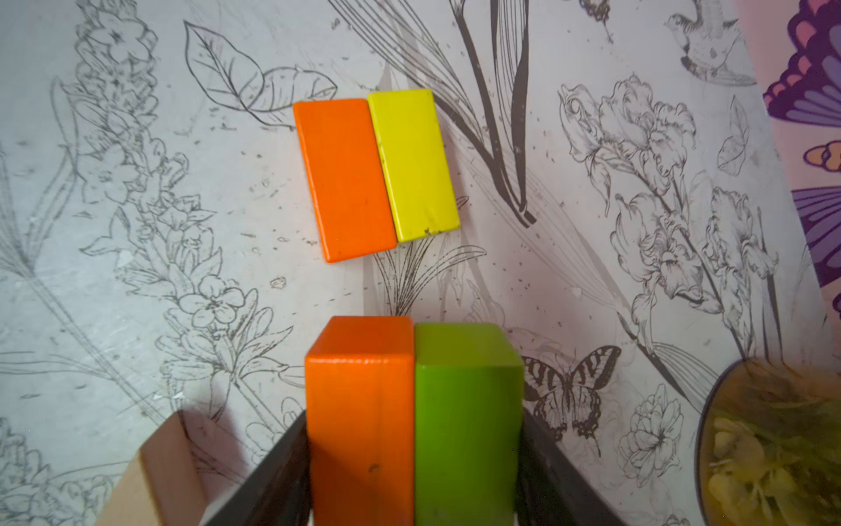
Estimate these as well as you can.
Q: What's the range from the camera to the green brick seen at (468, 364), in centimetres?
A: Roughly 8cm.
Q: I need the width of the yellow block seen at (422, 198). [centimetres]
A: Roughly 3cm.
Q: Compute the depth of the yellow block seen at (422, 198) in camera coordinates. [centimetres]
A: Depth: 13cm.
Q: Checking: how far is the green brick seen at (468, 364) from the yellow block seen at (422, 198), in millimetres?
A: About 71mm, straight-line.
